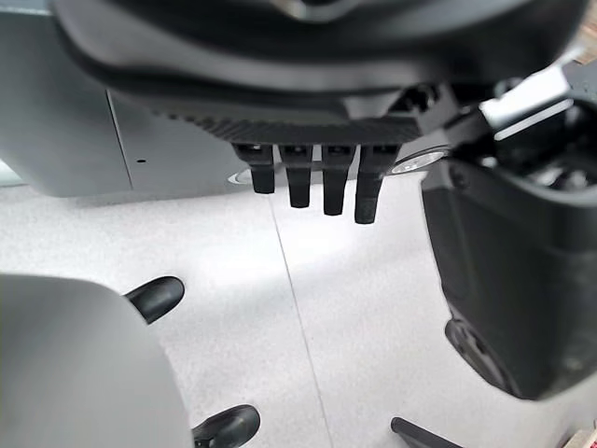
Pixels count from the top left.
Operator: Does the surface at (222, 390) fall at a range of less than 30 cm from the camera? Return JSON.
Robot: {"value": false}
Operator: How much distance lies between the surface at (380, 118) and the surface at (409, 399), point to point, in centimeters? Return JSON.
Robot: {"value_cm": 87.0}
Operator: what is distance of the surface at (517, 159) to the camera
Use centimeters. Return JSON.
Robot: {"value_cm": 6.2}
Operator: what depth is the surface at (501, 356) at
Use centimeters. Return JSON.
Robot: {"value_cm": 8.8}
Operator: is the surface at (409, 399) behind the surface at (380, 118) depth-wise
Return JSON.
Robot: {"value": true}
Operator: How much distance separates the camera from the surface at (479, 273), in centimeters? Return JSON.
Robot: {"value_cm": 7.2}
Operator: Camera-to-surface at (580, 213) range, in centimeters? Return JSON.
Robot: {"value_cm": 5.4}
